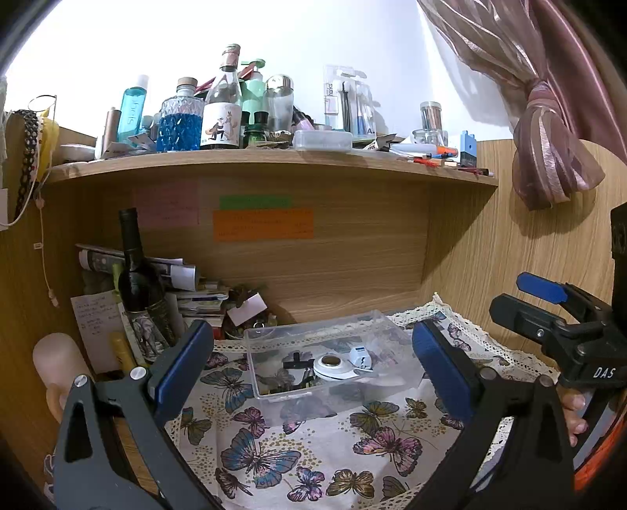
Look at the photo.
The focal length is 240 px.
Length of the straight line joining point column 151, row 195 and point column 190, row 283?
a. 114 millimetres
b. 206 millimetres
c. 373 millimetres
d. 63 millimetres
b. 206 millimetres

How much distance separates the camera from point column 463, row 281?
a. 477 millimetres
b. 725 millimetres
c. 206 millimetres
d. 314 millimetres
a. 477 millimetres

Quick one: depth of point column 151, row 195?
a. 384 millimetres
b. 557 millimetres
a. 384 millimetres

is point column 497, row 292 closer than 200 millimetres to the camera
a. No
b. Yes
a. No

